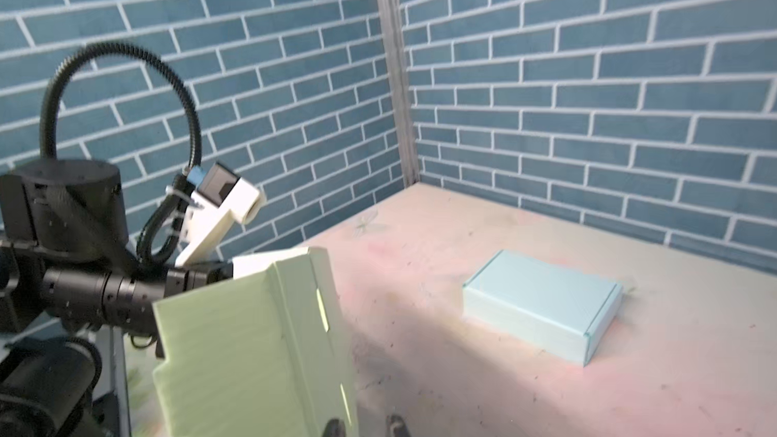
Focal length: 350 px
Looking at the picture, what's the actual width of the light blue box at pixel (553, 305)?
106 millimetres

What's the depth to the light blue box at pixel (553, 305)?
406 millimetres

